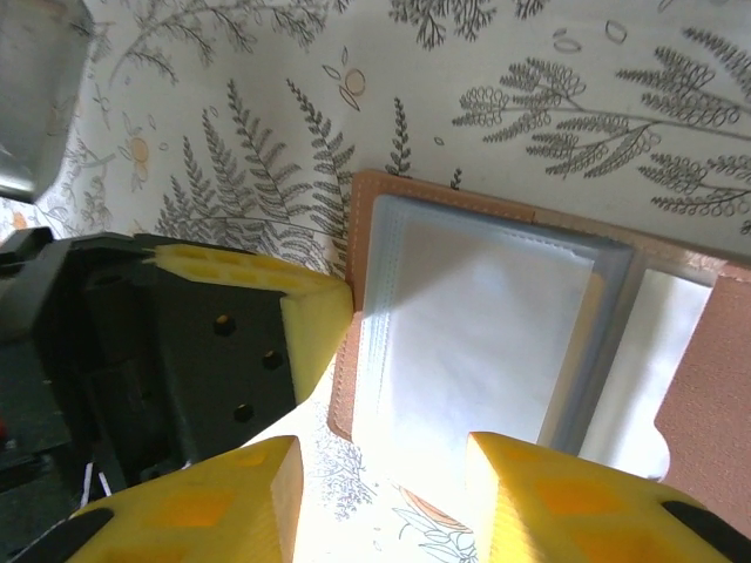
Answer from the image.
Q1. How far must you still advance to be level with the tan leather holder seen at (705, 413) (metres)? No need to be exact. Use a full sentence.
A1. In the gripper's forward direction, the gap from the tips to the tan leather holder measures 0.01m.

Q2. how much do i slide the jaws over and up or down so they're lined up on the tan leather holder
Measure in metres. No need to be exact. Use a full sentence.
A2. Lining the jaws up with the tan leather holder requires a translation of 0.07m to the right and 0.00m up.

